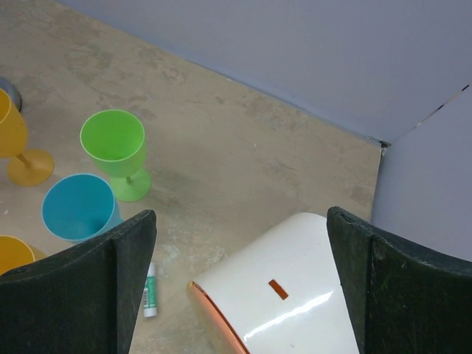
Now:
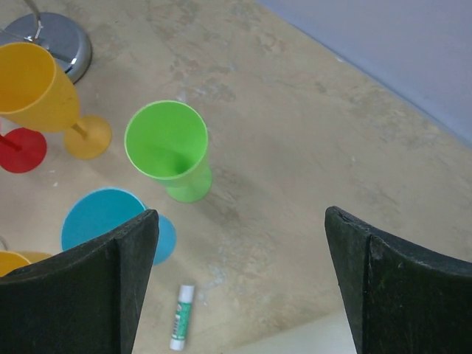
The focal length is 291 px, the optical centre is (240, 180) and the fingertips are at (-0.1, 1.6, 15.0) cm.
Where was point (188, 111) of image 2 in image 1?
[125, 115]
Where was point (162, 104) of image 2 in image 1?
[107, 112]
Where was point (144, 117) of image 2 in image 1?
[92, 124]
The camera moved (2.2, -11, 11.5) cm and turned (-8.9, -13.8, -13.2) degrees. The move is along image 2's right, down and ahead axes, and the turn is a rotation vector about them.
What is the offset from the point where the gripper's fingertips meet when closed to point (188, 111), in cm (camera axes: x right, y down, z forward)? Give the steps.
In image 1: (125, 115)
Lens distortion: small
Without the rotation = (125, 115) rotated by (8.9, 13.8, 13.2) degrees = (219, 54)
Disparity in y = 54 − 111 = -57 px
Pixels from centre = 54 − 180 = -126 px
Depth = (focal length × move down − pixels from centre × move ahead) / disparity = (291 × (-11) − (-126) × 11.5) / (-57) = (-3201 − (-1449)) / (-57) = -1752 / (-57) = 30.7 cm
Right of the camera = (x − centre x) × depth / focal length = (188 − 240) × 30.7 / 291 = -5.5 cm
Down from the camera = (y − centre y) × depth / focal length = (111 − 180) × 30.7 / 291 = -7.3 cm
From the fingertips = (right, down, depth) − fingertips = (-5.5, -7.3, 30.7) − (-0.1, 1.6, 15.0) = (-5.4, -8.9, 15.7) cm
Would the fingertips close on that exact spot? no
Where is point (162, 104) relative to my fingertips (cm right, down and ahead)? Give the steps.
In image 1: (107, 112)
Lens distortion: small
Without the rotation = (107, 112) rotated by (8.9, 13.8, 13.2) degrees = (203, 48)
Disparity in y = 48 − 104 = -56 px
Pixels from centre = 48 − 180 = -132 px
Depth = (focal length × move down − pixels from centre × move ahead) / disparity = (291 × (-11) − (-132) × 11.5) / (-56) = (-3201 − (-1518)) / (-56) = -1683 / (-56) = 30.1 cm
Right of the camera = (x − centre x) × depth / focal length = (162 − 240) × 30.1 / 291 = -8.1 cm
Down from the camera = (y − centre y) × depth / focal length = (104 − 180) × 30.1 / 291 = -7.9 cm
From the fingertips = (right, down, depth) − fingertips = (-8.1, -7.9, 30.1) − (-0.1, 1.6, 15.0) = (-8.0, -9.5, 15.1) cm
Would the fingertips close on that exact spot? no
